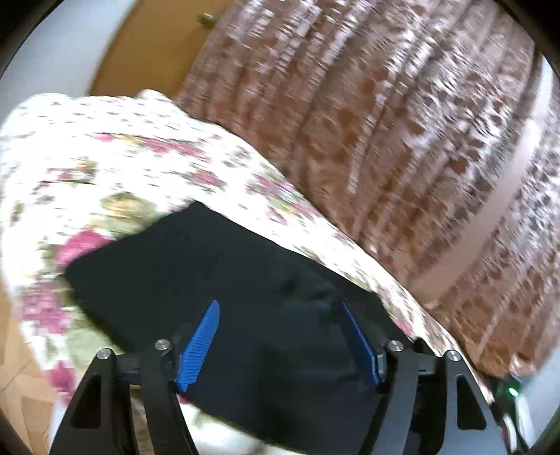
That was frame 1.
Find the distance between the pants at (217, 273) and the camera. Approximately 0.194m.
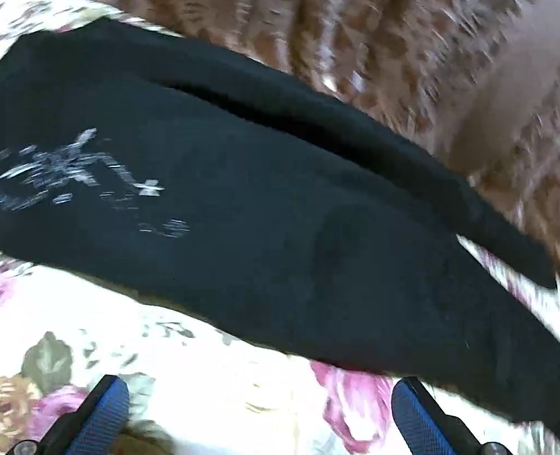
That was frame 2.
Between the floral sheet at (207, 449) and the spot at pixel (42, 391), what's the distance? Approximately 0.070m.
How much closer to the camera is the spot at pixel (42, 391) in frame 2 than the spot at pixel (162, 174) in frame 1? 0.185m.
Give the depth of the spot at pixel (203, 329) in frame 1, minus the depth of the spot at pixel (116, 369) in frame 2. -0.025m.
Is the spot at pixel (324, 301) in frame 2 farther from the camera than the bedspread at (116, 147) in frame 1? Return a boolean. False
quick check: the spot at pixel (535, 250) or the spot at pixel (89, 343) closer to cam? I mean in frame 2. The spot at pixel (89, 343).
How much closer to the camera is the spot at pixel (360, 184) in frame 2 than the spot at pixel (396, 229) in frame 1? 0.275m.
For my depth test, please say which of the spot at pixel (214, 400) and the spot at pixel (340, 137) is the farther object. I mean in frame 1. The spot at pixel (340, 137).
